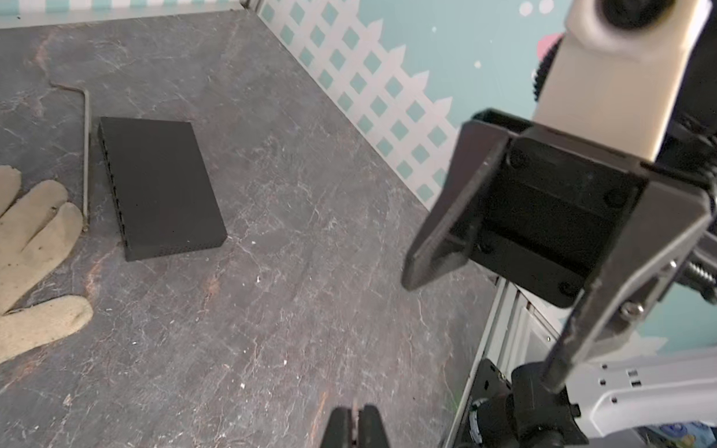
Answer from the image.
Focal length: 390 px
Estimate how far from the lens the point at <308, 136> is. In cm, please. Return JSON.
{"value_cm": 65.3}
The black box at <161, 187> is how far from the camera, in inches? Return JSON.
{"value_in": 16.6}
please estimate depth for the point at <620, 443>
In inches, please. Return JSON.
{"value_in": 28.0}
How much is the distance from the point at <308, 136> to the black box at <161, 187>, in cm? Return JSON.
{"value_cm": 28.6}
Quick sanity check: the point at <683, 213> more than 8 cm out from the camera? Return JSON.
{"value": true}
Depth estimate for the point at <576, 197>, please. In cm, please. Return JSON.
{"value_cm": 16.4}
